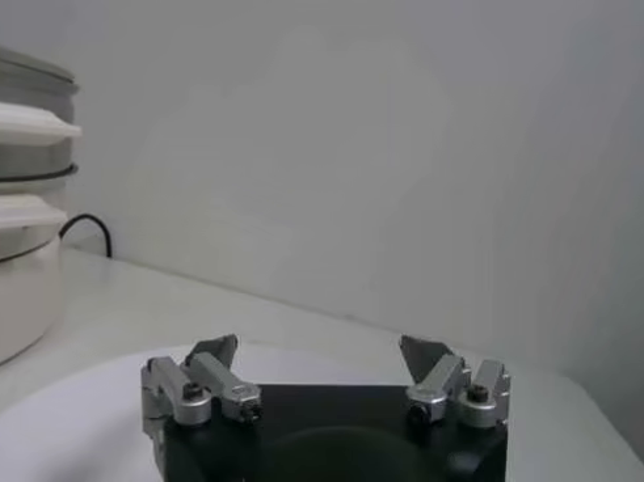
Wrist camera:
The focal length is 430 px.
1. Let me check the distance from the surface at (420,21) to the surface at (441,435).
about 17.6 inches
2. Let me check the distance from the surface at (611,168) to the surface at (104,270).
about 23.8 inches
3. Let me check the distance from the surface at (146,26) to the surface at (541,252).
about 21.5 inches
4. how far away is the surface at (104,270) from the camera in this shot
about 21.6 inches
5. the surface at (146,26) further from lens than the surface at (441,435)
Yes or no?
yes
